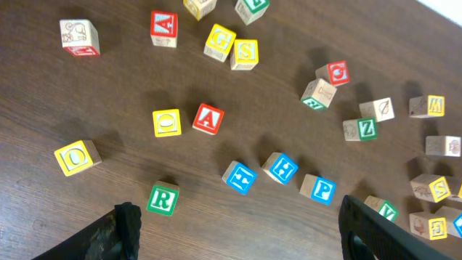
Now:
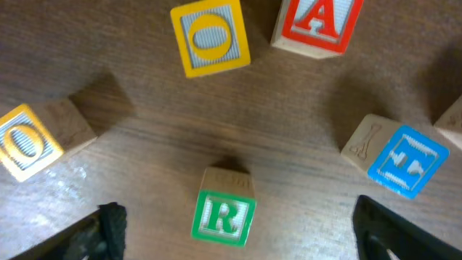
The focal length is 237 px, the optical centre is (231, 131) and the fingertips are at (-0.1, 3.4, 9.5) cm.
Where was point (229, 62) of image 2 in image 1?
[173, 132]
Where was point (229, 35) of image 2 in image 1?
[173, 123]
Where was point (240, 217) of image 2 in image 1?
[170, 200]
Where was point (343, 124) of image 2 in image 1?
[223, 164]
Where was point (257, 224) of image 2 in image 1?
[180, 214]
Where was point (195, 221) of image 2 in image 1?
[149, 201]
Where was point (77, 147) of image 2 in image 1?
[94, 163]
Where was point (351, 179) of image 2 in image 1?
[227, 191]
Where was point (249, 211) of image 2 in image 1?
[174, 197]
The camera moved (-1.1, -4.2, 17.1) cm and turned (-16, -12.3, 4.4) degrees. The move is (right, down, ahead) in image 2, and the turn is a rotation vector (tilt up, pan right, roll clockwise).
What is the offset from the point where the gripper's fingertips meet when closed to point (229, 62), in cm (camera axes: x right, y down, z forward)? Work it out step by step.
Match in image 1: (173, 132)
Lens distortion: small
Corrected for the turn = (173, 132) rotated by (16, 12.3, -4.4) degrees = (222, 68)
Shift in x = 222 - 229 = -7 px, too small to triangulate
Depth by eye ~ 10.6 cm
Right of the camera = (x - centre x) * depth / focal length = (229 - 231) * 10.6 / 237 = -0.1 cm
Down from the camera = (y - centre y) * depth / focal length = (62 - 131) * 10.6 / 237 = -3.1 cm
From the fingertips = (right, down, depth) - fingertips = (-0.1, -3.1, 10.6) - (-0.1, 3.4, 9.5) = (0.0, -6.5, 1.1) cm
Would the fingertips close on that exact spot? no
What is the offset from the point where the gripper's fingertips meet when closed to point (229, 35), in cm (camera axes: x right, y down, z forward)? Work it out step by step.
Match in image 1: (173, 123)
Lens distortion: small, but the shift is too small to rely on once the turn is undone
Depth by eye ~ 10.3 cm
Right of the camera = (x - centre x) * depth / focal length = (229 - 231) * 10.3 / 237 = -0.1 cm
Down from the camera = (y - centre y) * depth / focal length = (35 - 131) * 10.3 / 237 = -4.2 cm
From the fingertips = (right, down, depth) - fingertips = (-0.1, -4.2, 10.3) - (-0.1, 3.4, 9.5) = (0.0, -7.6, 0.8) cm
Would the fingertips close on that exact spot? no
